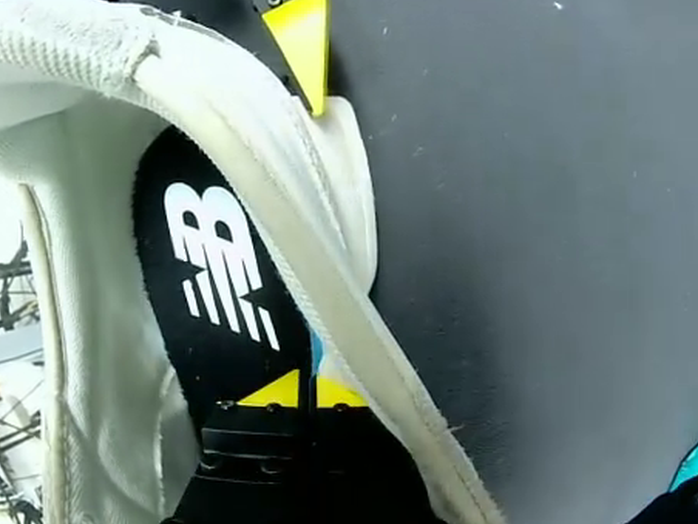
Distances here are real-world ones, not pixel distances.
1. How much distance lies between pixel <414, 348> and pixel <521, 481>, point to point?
about 0.100 m
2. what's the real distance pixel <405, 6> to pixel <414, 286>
about 0.118 m
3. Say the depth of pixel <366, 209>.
about 0.113 m
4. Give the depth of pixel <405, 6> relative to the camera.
about 0.107 m
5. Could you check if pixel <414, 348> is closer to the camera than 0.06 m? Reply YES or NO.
NO
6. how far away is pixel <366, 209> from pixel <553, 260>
about 0.077 m
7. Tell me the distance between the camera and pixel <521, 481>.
about 0.121 m
